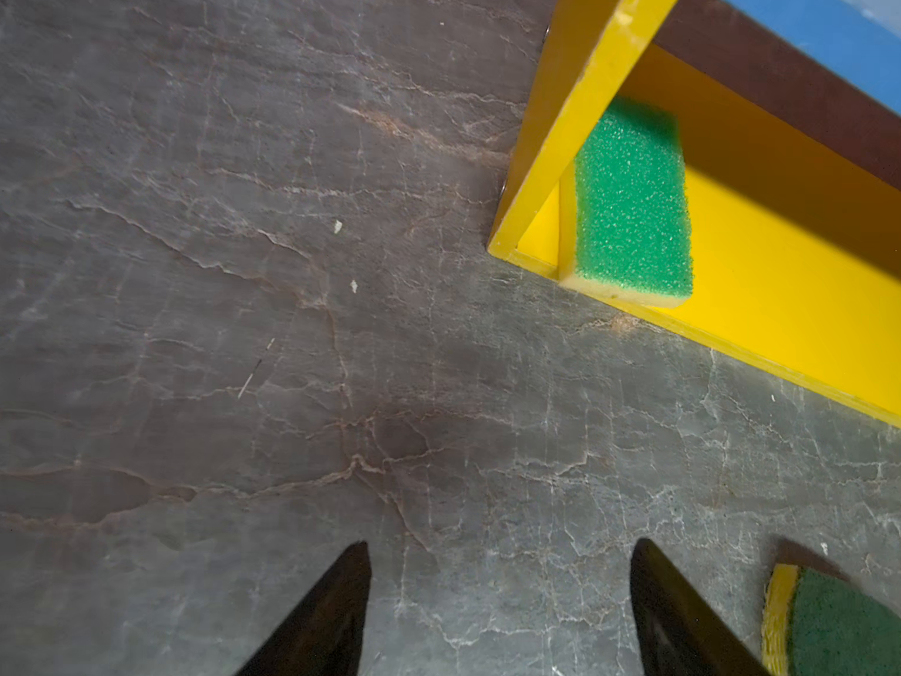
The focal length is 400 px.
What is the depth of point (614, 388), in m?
0.210
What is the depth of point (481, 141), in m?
0.228
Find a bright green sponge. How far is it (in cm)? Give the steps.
Pixel: (623, 204)
Endpoints: (561, 200), (687, 203)
Size in the image = sqrt((687 - 561)**2 + (203 - 200)**2) = 126 px
Real size ~ 7.1 cm
Distance from the camera = focal length * real size / size in the image = 400 * 7.1 / 126 = 22.5 cm
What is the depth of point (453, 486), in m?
0.170
